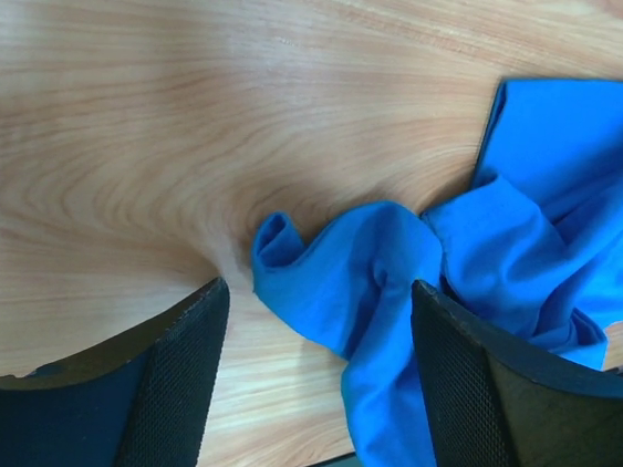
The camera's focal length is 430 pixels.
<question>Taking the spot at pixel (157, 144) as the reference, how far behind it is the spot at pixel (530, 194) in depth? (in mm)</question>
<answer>78 mm</answer>
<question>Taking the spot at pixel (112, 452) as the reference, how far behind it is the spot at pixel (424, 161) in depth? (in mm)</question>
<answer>94 mm</answer>
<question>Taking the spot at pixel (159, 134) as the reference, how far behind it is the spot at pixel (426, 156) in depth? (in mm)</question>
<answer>46 mm</answer>
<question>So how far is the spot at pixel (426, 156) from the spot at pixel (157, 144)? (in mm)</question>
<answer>96 mm</answer>
